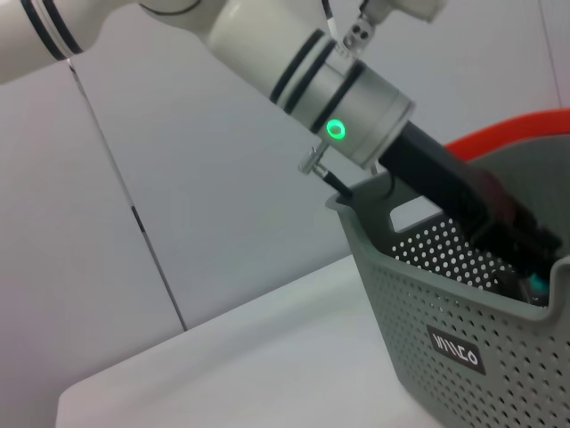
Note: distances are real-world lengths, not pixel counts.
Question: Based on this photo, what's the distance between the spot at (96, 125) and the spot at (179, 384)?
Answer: They're about 392 millimetres apart.

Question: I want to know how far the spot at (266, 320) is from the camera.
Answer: Maybe 774 millimetres.

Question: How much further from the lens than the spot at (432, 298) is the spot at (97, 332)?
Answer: That's about 493 millimetres.

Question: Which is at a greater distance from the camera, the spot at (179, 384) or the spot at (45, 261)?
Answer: Looks like the spot at (45, 261).

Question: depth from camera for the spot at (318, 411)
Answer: Looks like 526 millimetres.

